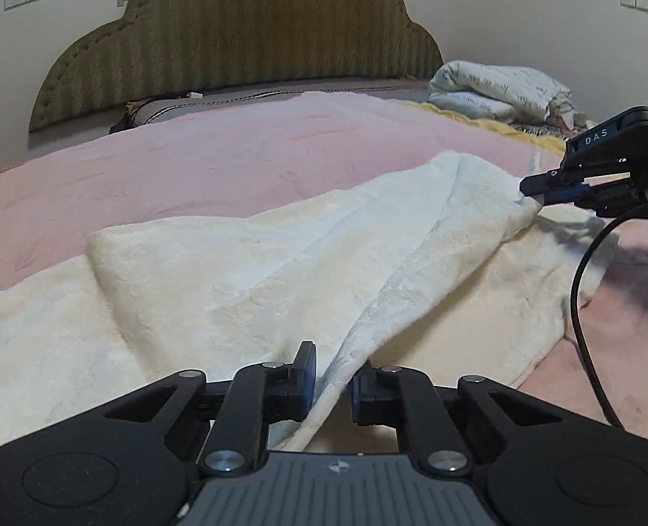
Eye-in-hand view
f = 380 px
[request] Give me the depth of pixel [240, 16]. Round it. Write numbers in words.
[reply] one hundred twenty-three centimetres
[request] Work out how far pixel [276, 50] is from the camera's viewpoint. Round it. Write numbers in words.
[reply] one hundred thirty-eight centimetres
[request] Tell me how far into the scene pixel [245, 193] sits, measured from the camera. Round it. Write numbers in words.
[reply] thirty-four centimetres
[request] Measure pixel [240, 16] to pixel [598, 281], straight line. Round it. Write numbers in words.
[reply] one hundred forty-nine centimetres
